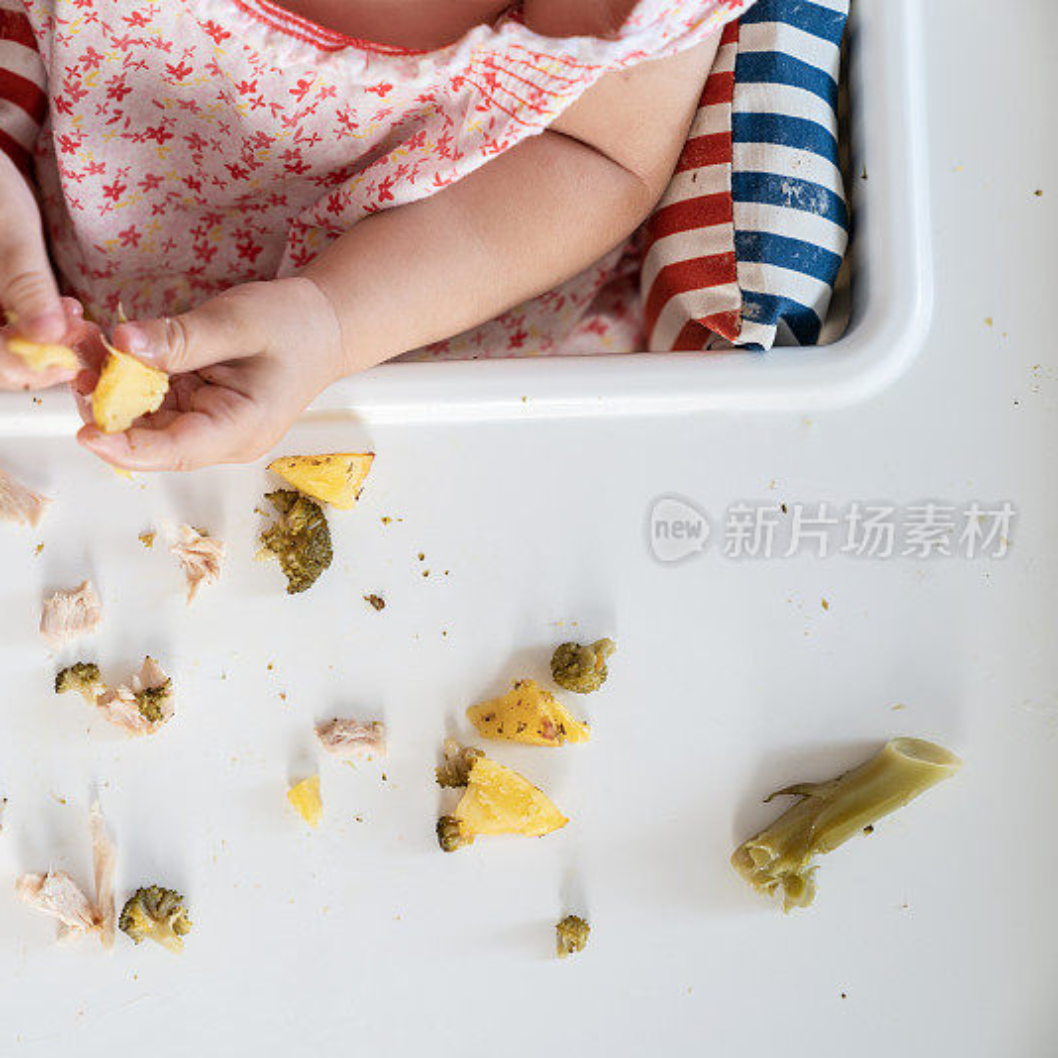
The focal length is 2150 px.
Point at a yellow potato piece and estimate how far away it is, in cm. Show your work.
Location: (528, 718)
Endpoints: (468, 710), (587, 726)
Apparent size = √((587 − 468)² + (726 − 710)²) = 120 px
Physical size ≈ 3.9 cm
Distance from the camera = focal length × physical size ÷ apparent size = 2150 × 3.9 ÷ 120 = 69.9 cm
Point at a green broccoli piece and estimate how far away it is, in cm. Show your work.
Location: (298, 539)
Endpoints: (288, 490), (308, 589)
Apparent size = √((308 − 288)² + (589 − 490)²) = 101 px
Physical size ≈ 3.3 cm
Distance from the camera = focal length × physical size ÷ apparent size = 2150 × 3.3 ÷ 101 = 70.2 cm
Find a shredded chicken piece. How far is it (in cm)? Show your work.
Location: (102, 874)
Endpoints: (96, 801), (107, 948)
Apparent size = √((107 − 96)² + (948 − 801)²) = 147 px
Physical size ≈ 4.8 cm
Distance from the camera = focal length × physical size ÷ apparent size = 2150 × 4.8 ÷ 147 = 70.2 cm
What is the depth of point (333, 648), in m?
0.701
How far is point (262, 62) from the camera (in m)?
0.681
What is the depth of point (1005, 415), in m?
0.707
